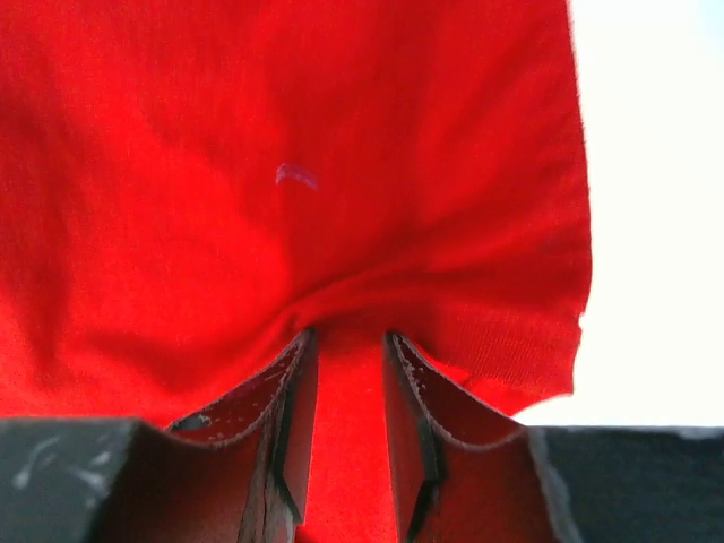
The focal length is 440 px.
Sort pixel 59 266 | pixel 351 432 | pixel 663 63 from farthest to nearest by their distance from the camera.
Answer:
pixel 351 432, pixel 59 266, pixel 663 63

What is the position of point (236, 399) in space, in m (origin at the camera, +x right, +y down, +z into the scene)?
(-0.024, 0.024, 0.085)

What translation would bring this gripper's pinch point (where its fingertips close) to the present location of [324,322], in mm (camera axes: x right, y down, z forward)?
(-9, -4, 1)

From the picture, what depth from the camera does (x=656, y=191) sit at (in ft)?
0.42

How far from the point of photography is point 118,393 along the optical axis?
159mm

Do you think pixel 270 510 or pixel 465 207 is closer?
pixel 270 510

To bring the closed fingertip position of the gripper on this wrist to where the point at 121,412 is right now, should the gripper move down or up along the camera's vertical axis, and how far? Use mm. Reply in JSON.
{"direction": "down", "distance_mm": 31}

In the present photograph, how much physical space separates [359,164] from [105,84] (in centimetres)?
7.7

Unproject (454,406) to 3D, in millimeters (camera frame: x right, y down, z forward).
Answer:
(17, 24, 82)

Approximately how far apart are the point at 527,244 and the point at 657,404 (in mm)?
90

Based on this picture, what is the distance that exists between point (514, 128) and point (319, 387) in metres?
0.11

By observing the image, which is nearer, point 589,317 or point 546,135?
point 546,135

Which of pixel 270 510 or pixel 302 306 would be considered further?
pixel 302 306

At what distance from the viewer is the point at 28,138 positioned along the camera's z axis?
0.13 meters

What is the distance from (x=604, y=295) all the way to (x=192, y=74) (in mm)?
144

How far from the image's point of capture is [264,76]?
0.13m

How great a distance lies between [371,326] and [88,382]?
0.342 ft

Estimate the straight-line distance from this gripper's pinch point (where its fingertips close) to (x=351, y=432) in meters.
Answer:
0.04

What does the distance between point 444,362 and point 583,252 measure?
2.19 inches

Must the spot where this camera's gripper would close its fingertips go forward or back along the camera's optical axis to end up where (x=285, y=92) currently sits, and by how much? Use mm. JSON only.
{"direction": "back", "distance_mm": 22}

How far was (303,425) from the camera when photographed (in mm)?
102

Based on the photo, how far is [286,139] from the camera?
0.13 m

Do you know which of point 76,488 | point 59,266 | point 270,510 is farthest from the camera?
point 59,266

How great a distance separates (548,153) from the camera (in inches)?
5.00

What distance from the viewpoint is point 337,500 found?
176 millimetres

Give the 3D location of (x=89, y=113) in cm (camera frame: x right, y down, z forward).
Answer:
(-8.1, -4.8, 13.1)

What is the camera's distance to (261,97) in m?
0.13
